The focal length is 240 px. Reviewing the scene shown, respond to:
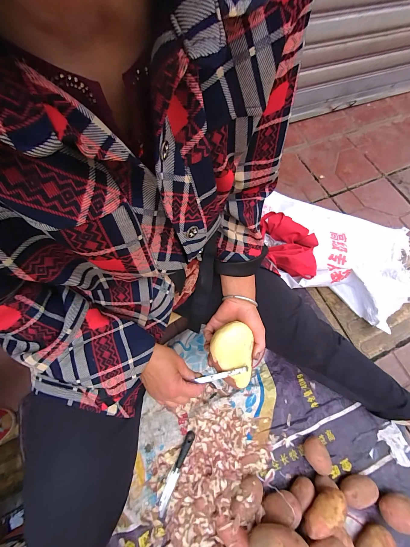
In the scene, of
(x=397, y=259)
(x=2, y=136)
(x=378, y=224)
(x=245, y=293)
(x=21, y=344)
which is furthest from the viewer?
(x=378, y=224)

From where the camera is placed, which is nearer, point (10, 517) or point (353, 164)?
point (10, 517)

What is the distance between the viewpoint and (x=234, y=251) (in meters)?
0.435

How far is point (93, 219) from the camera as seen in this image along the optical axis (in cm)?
19.6

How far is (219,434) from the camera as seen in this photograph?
0.657 m

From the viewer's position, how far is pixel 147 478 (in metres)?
0.622

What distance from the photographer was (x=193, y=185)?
9.09 inches

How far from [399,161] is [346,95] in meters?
0.421

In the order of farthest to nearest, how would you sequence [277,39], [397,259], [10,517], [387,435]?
1. [397,259]
2. [387,435]
3. [10,517]
4. [277,39]

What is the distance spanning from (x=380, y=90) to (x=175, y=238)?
1.661 meters

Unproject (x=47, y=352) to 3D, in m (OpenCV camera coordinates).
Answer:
(-0.202, 0.101, 0.310)

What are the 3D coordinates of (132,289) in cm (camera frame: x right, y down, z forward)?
(-10.9, 2.3, 36.4)

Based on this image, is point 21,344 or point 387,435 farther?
point 387,435

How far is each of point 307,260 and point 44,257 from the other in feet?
2.376

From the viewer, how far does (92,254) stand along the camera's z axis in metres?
0.224

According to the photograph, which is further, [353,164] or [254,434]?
[353,164]

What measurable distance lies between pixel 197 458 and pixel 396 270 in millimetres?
843

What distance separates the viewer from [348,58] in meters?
0.995

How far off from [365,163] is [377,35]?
468mm

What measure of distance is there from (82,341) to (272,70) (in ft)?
1.211

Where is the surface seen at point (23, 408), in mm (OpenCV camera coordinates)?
(-478, 354, 638)

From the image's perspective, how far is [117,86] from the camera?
0.180m

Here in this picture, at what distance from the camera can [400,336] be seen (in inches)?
31.71
